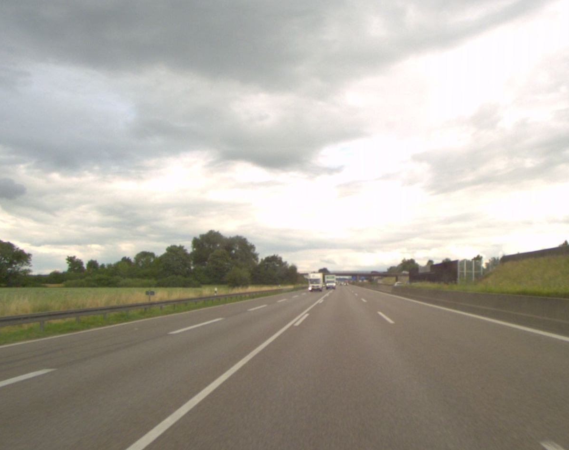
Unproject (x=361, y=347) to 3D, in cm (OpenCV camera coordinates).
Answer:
(191, 300, 1025)

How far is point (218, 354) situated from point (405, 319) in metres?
9.51

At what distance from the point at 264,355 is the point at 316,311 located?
14.5 m

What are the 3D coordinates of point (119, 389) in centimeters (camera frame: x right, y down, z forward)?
(-267, 271, 720)

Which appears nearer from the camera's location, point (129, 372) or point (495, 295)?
point (129, 372)

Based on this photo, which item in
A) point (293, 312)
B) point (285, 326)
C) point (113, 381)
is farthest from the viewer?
point (293, 312)

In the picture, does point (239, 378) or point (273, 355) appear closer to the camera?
point (239, 378)

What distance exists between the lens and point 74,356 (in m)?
11.0

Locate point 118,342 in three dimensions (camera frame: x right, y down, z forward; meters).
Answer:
(-4.95, 3.59, 13.51)

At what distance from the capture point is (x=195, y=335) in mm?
14447

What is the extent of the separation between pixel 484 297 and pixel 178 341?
12.9 m

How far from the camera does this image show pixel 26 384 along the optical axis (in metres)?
8.01

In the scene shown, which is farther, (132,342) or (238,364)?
(132,342)

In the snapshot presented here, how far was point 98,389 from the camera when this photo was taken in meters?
7.19

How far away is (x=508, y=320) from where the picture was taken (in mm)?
14724

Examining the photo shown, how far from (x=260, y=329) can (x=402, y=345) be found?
6550 mm

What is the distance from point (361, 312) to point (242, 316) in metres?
6.16

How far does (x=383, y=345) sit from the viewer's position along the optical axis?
10.4 meters

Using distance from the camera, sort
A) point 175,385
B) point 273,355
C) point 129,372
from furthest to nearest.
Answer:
1. point 273,355
2. point 129,372
3. point 175,385

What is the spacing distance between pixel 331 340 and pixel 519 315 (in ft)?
23.5

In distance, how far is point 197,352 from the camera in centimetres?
1093

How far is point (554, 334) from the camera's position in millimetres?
11095

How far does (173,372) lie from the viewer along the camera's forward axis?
841 centimetres
